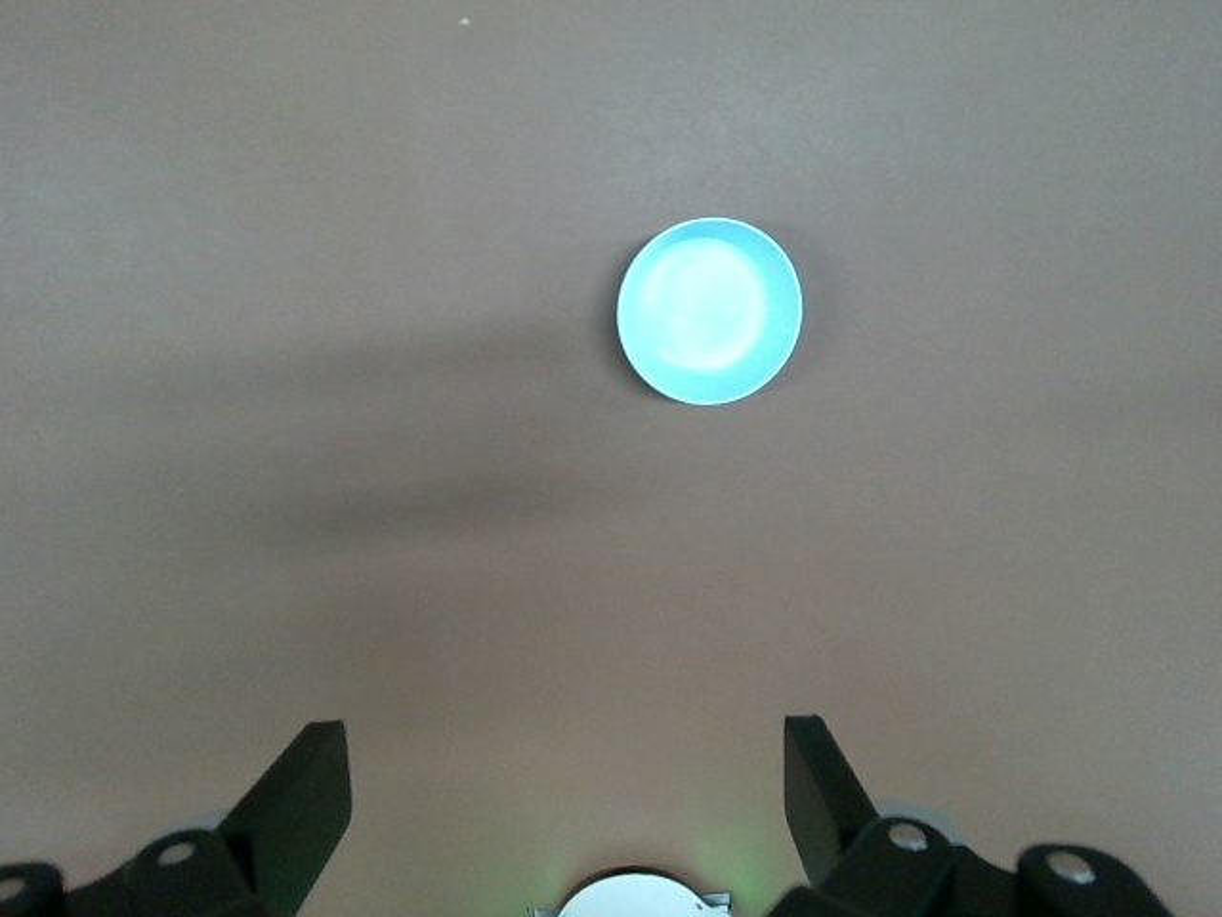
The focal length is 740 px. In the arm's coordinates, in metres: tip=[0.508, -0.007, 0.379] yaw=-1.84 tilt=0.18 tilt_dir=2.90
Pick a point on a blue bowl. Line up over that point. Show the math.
Blue bowl: at (711, 308)
Going straight down, the gripper lands at: (592, 391)
Gap right in the image ≈ 0.083 m
Gap up in the image ≈ 0.058 m
Image right, in the arm's axes = (cos(yaw), sin(yaw)) = (cos(-1.84), sin(-1.84)) = (-0.266, -0.964)
Image up, in the arm's axes = (-sin(yaw), cos(yaw)) = (0.964, -0.266)
Move = gap right * image right + gap up * image up = 0.083 * (-0.266, -0.964) + 0.058 * (0.964, -0.266) = (0.034, -0.095) m
Target = tip + move = (0.508, -0.007) + (0.034, -0.095) = (0.542, -0.102) m
Distance to move = sqrt(0.034^2 + (-0.095)^2) = 0.101 m
Lined up already (within 0.02 m)? 0.101 >= 0.02, so no
